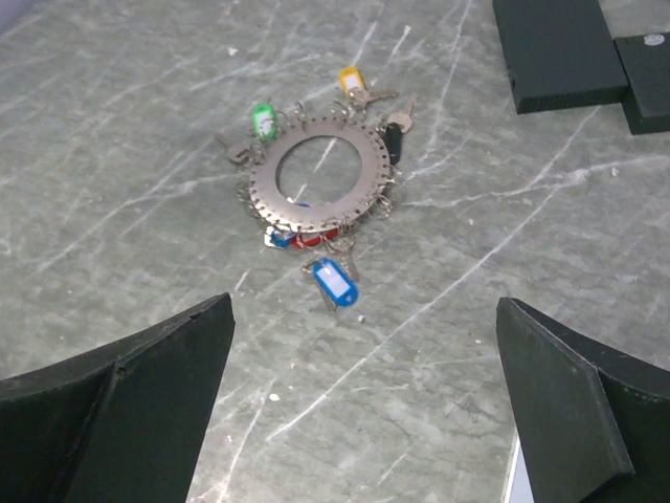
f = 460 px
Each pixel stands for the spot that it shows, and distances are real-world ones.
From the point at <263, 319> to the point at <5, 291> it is 26.9 centimeters.
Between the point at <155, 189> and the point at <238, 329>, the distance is 18.5 centimeters.
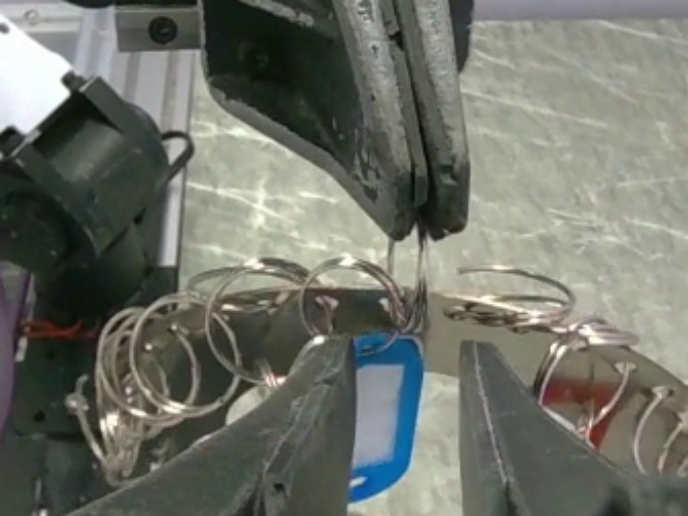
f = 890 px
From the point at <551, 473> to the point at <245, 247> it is 51.9 centimeters.
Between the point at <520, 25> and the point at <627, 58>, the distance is 9.4 centimeters.
